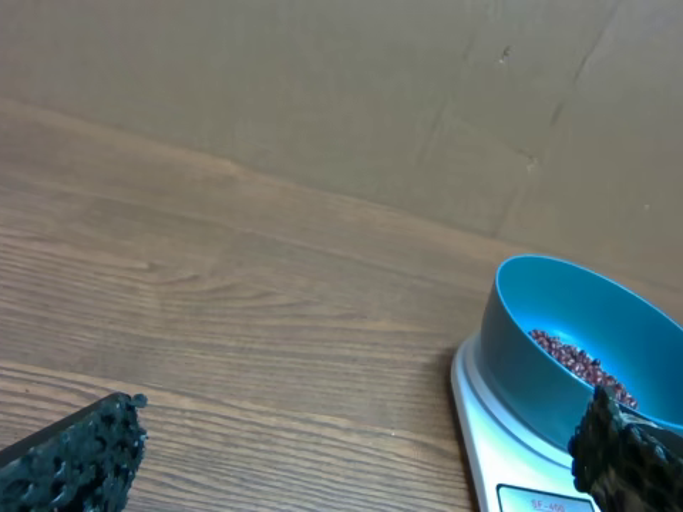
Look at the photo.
1. Is the TCP nearer the blue bowl located at (552, 297) or the white scale located at (520, 467)?
the white scale
